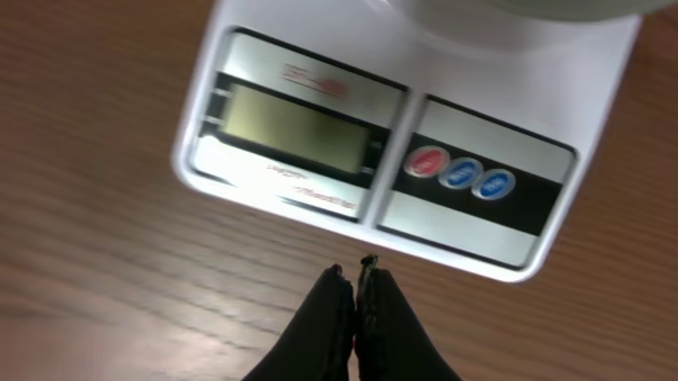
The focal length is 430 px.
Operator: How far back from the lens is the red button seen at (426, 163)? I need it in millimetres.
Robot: about 163 mm
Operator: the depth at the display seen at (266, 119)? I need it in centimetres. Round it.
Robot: about 15 cm
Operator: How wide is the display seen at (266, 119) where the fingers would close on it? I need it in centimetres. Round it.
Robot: about 2 cm
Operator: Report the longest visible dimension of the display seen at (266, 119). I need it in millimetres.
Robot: about 52 mm
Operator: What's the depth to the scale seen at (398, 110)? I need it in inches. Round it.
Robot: about 6 in
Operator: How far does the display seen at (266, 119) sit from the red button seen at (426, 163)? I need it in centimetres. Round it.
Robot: about 6 cm
